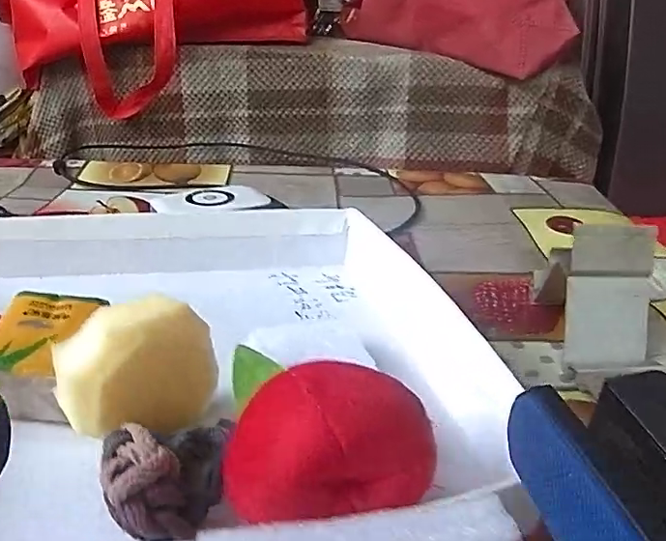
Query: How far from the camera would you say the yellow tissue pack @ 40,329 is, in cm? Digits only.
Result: 24.5
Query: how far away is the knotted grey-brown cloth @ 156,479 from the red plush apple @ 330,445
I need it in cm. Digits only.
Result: 5.6
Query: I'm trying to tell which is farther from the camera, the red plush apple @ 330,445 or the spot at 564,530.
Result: red plush apple @ 330,445
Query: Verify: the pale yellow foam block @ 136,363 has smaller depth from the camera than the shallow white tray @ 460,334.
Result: yes
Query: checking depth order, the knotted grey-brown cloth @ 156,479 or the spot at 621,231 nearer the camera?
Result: knotted grey-brown cloth @ 156,479
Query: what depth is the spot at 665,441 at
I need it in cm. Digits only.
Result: 20.5
